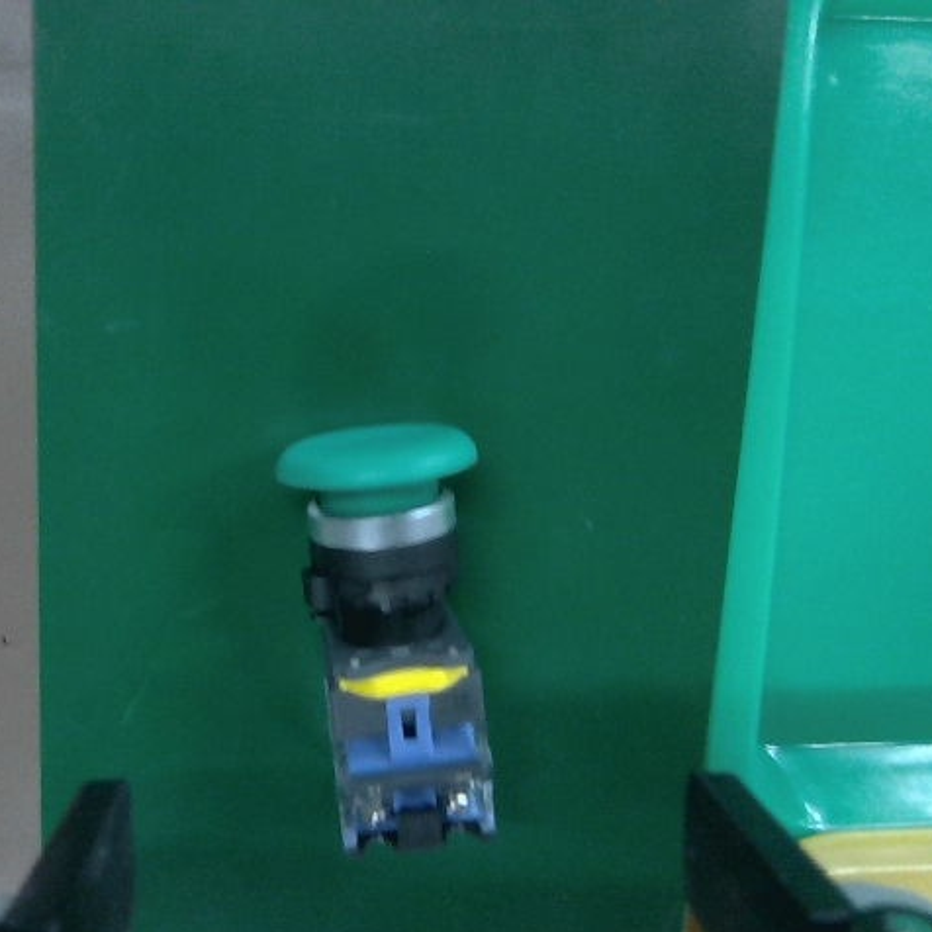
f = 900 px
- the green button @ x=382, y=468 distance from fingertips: 60mm
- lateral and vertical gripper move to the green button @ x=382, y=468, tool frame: 4mm left and 58mm up
